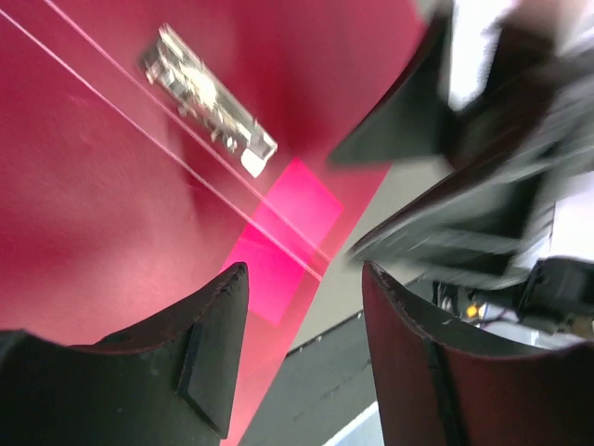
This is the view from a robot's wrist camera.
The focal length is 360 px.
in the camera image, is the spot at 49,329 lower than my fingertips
Yes.
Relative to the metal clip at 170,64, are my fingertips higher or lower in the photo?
Lower.
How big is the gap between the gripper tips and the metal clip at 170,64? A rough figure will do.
0.15 m.
